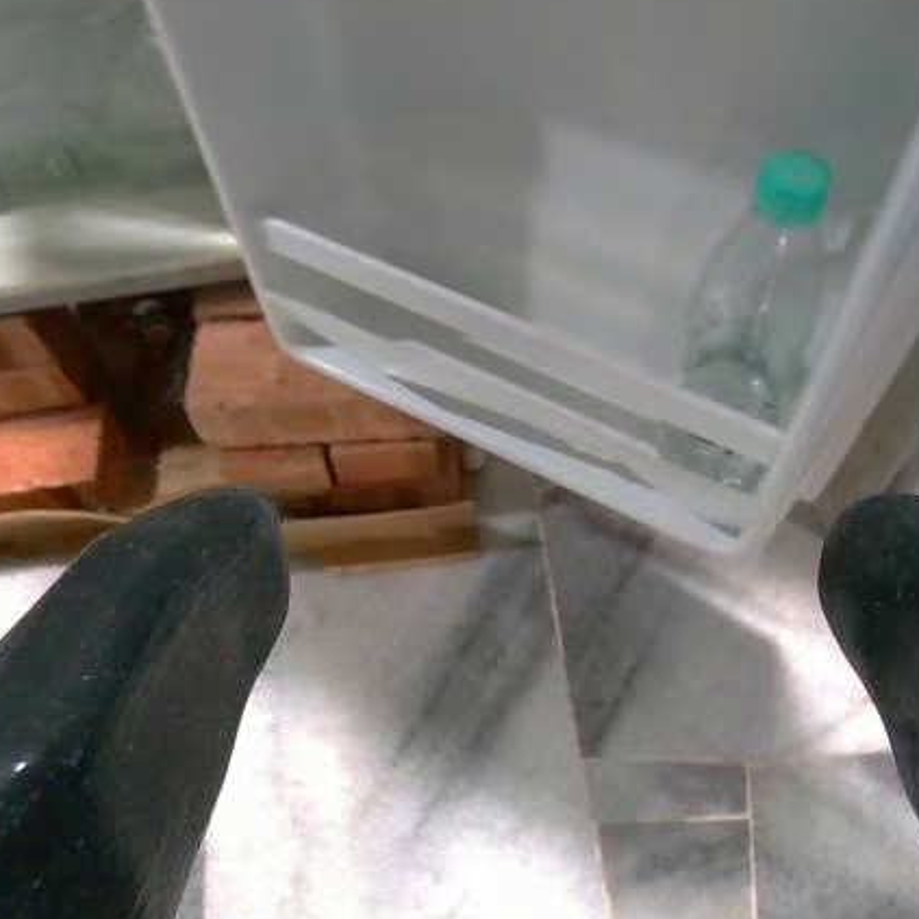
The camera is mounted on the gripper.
will need to grip the green cap @ column 794, row 179, how wide is it
Use cm. Round it. Answer in JSON.
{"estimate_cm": 3}
Who is nearer to the camera, the bottle @ column 754, row 303 or the green cap @ column 794, row 179? Answer in JSON.
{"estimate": "green cap"}
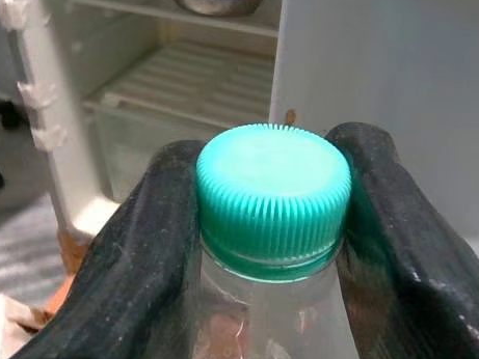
Who is nearer to the camera, the green cap @ column 273, row 182 or the crisper drawer @ column 130, row 135? Answer in JSON.
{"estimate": "green cap"}
